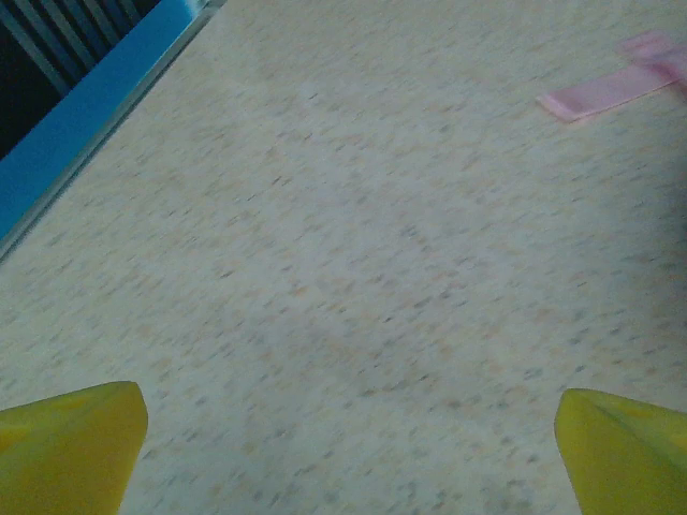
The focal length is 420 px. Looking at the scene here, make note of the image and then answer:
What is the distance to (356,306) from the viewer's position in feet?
0.61

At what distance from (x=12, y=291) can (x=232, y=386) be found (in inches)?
5.64

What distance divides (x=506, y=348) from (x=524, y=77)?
0.18 m

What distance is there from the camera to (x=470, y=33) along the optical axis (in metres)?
0.29

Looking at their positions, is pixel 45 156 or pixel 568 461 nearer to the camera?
pixel 568 461

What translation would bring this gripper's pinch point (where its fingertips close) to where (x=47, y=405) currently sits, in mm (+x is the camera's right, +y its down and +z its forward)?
(-58, -6, -14)

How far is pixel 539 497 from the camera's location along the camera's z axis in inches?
5.37

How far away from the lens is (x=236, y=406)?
0.17m

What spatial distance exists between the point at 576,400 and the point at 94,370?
0.626 feet

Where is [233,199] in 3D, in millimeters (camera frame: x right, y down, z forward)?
(-62, -33, 235)

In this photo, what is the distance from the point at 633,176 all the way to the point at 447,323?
0.12 meters

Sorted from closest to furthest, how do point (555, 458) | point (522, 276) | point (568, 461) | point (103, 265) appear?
1. point (568, 461)
2. point (555, 458)
3. point (522, 276)
4. point (103, 265)

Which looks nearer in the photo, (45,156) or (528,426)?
(528,426)

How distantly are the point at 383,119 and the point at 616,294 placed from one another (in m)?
0.16

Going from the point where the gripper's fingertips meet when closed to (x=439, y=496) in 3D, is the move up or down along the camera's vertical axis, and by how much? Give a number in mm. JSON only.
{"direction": "down", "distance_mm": 47}

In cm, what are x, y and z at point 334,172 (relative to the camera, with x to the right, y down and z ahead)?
(-0.5, -4.8, 23.6)

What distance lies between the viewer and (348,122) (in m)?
0.26

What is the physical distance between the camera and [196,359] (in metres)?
0.18

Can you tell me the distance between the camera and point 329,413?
16.2 centimetres

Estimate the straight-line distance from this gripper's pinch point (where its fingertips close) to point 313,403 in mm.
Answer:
76

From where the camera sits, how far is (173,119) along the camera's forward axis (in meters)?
0.29

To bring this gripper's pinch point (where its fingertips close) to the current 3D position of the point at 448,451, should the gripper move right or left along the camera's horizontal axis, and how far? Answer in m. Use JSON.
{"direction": "right", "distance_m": 0.036}

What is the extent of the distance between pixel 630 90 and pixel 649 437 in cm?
24.1

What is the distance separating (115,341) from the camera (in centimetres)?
19.3

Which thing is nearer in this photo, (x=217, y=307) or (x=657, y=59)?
(x=217, y=307)

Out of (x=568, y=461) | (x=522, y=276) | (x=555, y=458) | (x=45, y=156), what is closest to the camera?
(x=568, y=461)

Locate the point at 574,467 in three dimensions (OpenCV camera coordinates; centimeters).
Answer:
(4.9, 4.4, 8.7)
